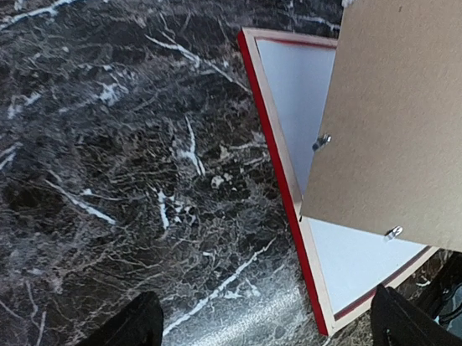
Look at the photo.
How far ahead along the tool axis is the small metal clip near (x=323, y=140) from the TCP? Roughly is fine. Write numbers in words.
Twenty-two centimetres
What's the lateral misalignment of the small metal clip near (x=323, y=140) relative to the jaws? Roughly is fine. Write numbers in words.
Right by six centimetres
